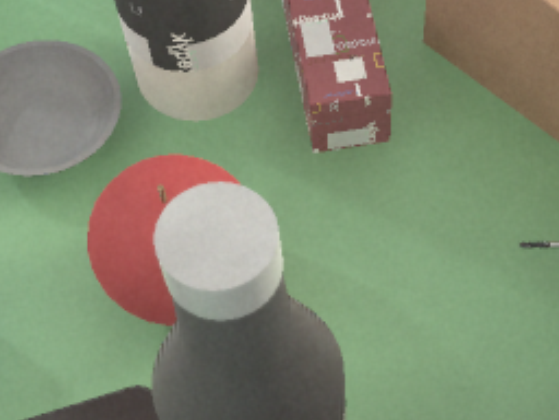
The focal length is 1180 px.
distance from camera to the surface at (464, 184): 56.2cm
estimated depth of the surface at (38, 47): 59.3cm
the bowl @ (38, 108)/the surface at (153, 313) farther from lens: the bowl @ (38, 108)
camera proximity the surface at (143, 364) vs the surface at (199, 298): the surface at (199, 298)
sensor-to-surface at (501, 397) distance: 50.8cm
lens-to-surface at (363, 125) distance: 56.0cm
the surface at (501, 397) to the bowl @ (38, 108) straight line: 26.2cm
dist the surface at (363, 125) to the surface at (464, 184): 5.6cm
